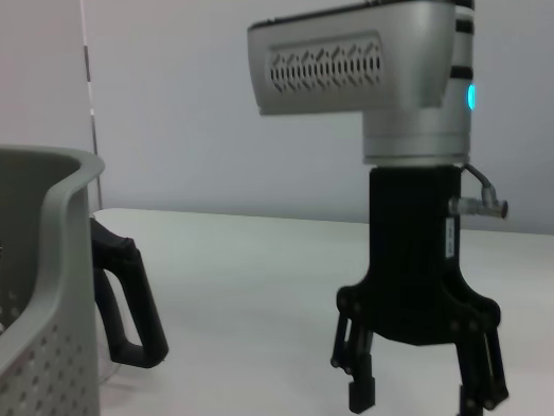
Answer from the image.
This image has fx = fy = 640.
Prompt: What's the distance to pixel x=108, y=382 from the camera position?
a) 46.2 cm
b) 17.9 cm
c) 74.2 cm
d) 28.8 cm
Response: a

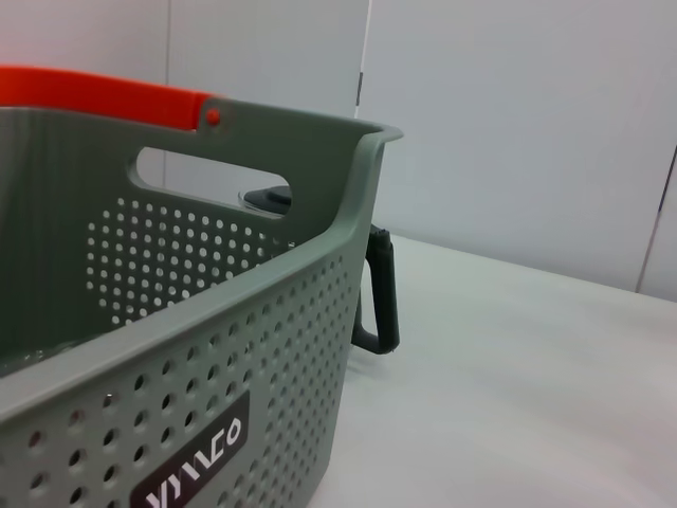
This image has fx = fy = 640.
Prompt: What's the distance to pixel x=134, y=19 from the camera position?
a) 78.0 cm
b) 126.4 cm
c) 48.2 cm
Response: c

